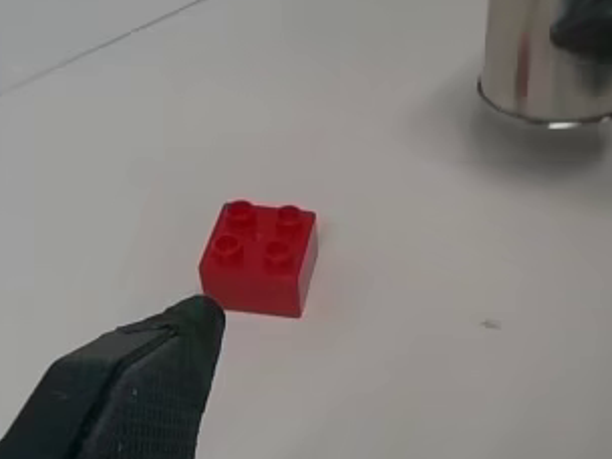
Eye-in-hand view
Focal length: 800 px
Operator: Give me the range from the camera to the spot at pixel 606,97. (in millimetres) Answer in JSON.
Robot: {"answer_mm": 259}
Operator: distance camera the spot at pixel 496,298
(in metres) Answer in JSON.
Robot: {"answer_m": 0.252}
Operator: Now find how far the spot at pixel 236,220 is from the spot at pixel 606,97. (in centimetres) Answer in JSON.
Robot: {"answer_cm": 12.9}
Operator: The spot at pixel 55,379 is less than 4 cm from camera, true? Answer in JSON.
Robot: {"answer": false}
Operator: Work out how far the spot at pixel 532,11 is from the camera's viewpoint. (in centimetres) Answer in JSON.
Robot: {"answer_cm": 25.2}
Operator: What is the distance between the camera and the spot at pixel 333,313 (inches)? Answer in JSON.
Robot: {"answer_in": 9.9}
